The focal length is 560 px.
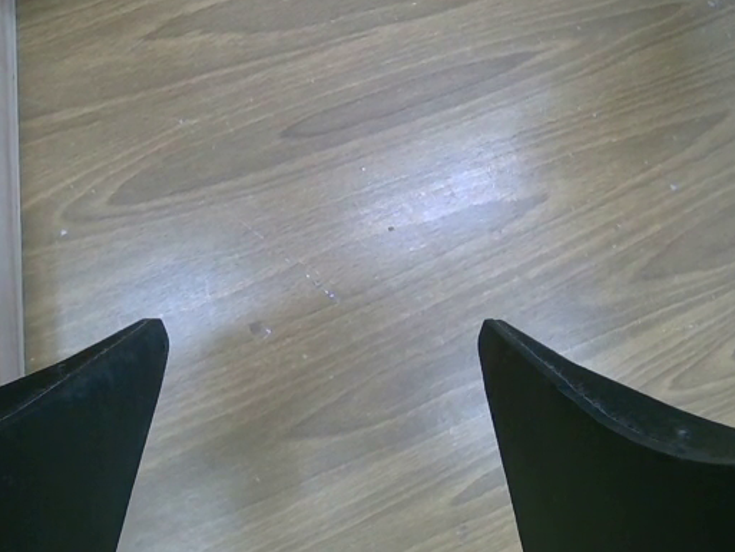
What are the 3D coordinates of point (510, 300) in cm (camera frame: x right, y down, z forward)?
(7.9, 1.3, 31.6)

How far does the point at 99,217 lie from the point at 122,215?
11mm

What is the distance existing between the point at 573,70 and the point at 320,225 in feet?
0.584

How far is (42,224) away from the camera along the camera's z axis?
0.273 metres

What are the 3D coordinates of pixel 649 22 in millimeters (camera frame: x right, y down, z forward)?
(173, -155, 344)

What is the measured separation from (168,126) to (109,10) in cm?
6.9

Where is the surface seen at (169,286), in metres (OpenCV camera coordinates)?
(-0.101, 0.005, 0.282)

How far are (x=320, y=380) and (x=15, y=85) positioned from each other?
216 mm

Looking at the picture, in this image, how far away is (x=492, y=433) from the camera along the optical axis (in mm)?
309

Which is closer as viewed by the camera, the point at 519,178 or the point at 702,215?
the point at 519,178

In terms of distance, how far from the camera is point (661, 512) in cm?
6.9

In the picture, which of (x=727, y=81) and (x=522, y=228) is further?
(x=727, y=81)

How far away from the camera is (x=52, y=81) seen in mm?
277

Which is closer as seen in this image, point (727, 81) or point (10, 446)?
point (10, 446)

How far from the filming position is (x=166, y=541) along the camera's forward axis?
275mm

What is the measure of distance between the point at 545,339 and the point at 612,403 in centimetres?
23.5

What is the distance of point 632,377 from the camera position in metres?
0.327

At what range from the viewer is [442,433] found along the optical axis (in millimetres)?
304

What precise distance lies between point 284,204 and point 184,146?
0.060m

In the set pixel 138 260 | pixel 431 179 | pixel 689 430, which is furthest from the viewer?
pixel 431 179

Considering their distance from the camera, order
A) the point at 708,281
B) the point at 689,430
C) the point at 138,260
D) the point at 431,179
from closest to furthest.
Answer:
the point at 689,430 → the point at 138,260 → the point at 431,179 → the point at 708,281

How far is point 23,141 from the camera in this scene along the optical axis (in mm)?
273

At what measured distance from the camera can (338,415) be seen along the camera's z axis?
0.966ft
